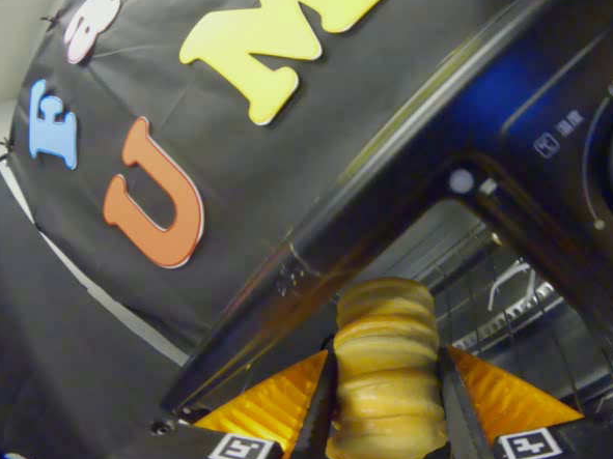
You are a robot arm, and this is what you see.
What's the camera depth reading for the ridged golden bread roll at (386, 378) in inches? -> 4.5 inches.
how much behind the point at (374, 36) is the point at (128, 266)
I need it in inches. -> 15.1 inches.
How far is the point at (116, 360) from me, looking through this camera in inches? -> 29.2 inches.
